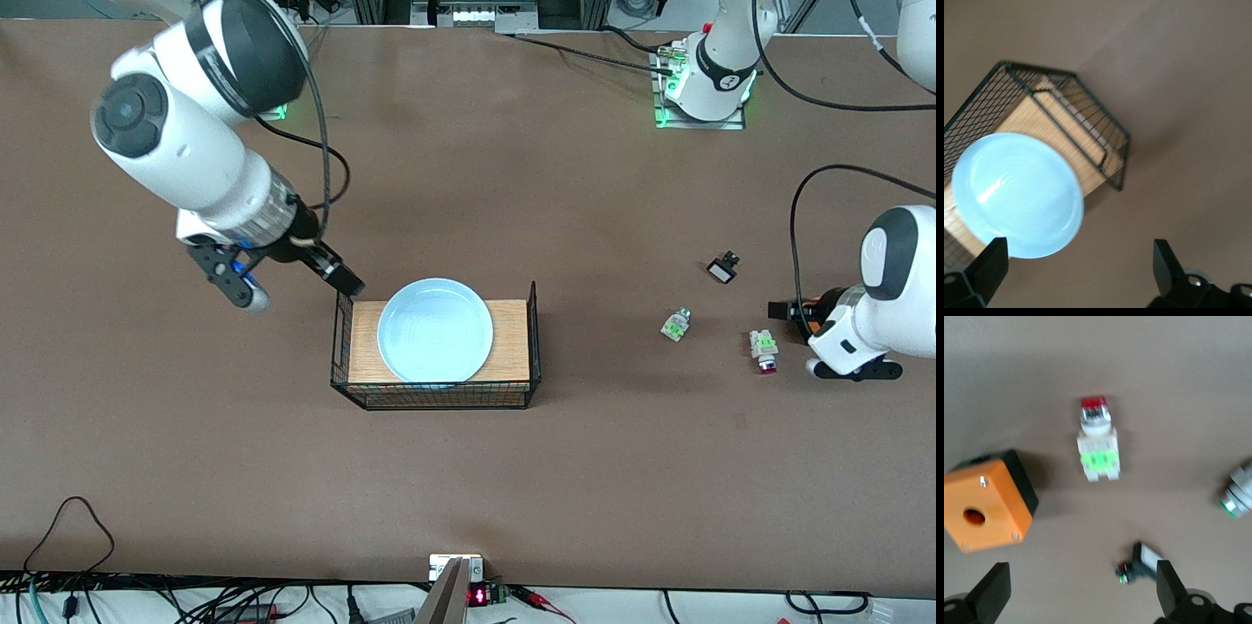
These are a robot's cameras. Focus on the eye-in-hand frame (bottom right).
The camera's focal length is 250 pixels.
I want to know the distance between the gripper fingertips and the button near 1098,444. ~11.3 cm
